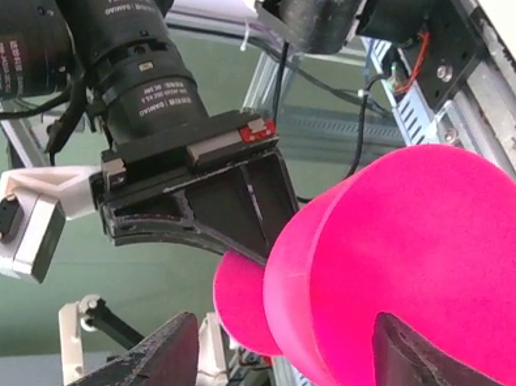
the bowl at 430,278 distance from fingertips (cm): 5.0
